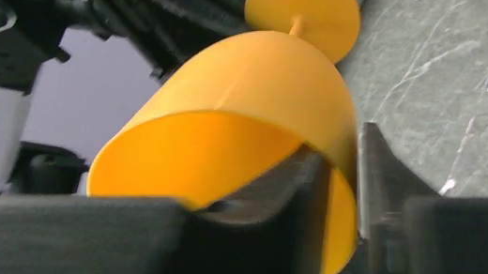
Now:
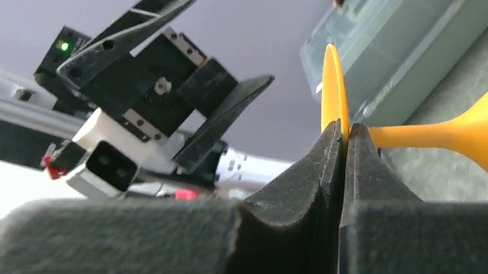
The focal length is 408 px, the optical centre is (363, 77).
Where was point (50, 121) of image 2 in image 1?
out of view
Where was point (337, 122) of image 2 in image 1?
moved
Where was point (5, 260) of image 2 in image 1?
on the gripper
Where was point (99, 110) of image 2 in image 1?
moved
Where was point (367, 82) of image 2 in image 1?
hidden
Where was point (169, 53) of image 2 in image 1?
moved
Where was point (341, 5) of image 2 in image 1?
hidden
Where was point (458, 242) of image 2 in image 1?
on the gripper
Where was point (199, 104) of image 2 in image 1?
moved
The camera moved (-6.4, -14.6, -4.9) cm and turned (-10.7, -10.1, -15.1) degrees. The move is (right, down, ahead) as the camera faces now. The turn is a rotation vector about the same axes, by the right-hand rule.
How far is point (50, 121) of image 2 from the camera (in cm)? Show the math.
In image 1: out of view, so can't triangulate
Depth by eye ≈ 77.6 cm
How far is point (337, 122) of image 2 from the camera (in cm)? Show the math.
In image 1: it moved, so can't triangulate
Depth by eye ≈ 13.9 cm
